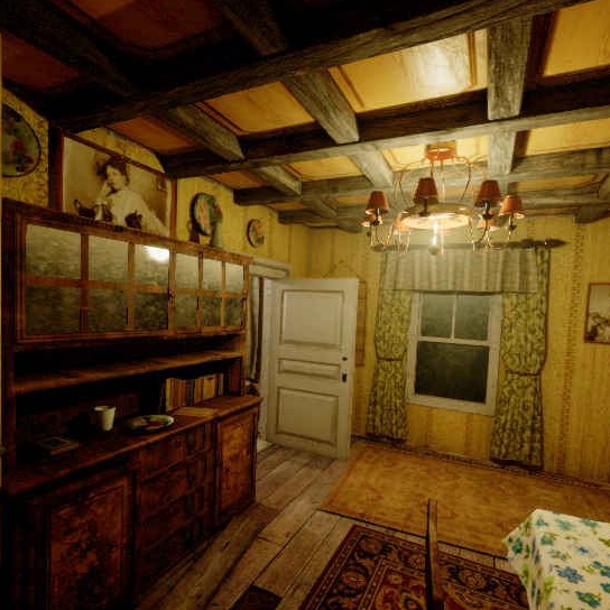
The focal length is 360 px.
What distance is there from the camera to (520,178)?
2627 mm

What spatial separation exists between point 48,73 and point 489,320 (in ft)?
14.3

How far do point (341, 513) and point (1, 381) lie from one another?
2600mm

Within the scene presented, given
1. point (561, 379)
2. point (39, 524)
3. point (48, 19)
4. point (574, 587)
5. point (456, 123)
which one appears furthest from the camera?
point (561, 379)

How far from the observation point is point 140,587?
7.02 feet

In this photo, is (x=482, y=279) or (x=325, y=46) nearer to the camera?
(x=325, y=46)

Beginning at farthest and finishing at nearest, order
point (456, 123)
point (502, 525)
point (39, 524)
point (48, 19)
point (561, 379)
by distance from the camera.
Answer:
point (561, 379)
point (502, 525)
point (456, 123)
point (39, 524)
point (48, 19)

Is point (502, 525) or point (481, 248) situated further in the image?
point (481, 248)

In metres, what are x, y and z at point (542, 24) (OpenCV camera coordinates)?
(0.92, -1.08, 1.41)

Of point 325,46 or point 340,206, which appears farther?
point 340,206

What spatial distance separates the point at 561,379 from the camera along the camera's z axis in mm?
3785

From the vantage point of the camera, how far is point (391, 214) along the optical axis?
12.6ft

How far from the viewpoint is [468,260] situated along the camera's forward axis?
4.12 metres

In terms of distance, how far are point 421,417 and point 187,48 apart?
4291 millimetres

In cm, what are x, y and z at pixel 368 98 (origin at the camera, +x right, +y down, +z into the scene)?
(35, -110, 198)

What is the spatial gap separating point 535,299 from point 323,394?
2.57 m

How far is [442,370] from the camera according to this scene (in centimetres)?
445

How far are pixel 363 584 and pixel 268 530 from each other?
869mm

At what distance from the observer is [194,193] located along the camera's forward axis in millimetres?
3269

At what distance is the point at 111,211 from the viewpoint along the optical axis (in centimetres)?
258

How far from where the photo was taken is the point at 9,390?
1.67m

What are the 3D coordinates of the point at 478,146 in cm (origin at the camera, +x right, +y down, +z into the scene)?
(118, -106, 244)

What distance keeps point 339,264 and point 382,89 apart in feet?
10.5
